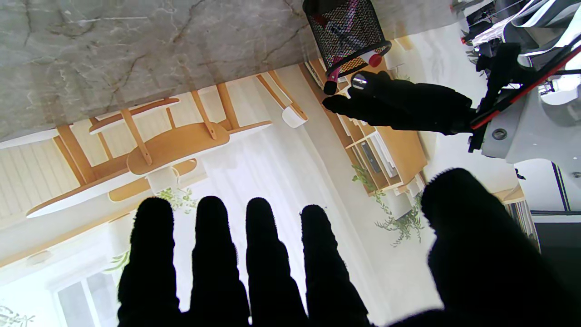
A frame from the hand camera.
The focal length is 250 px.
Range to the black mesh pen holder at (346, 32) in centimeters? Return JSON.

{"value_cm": 31.0}

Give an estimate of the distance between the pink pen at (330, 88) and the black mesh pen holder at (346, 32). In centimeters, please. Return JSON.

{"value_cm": 6.9}

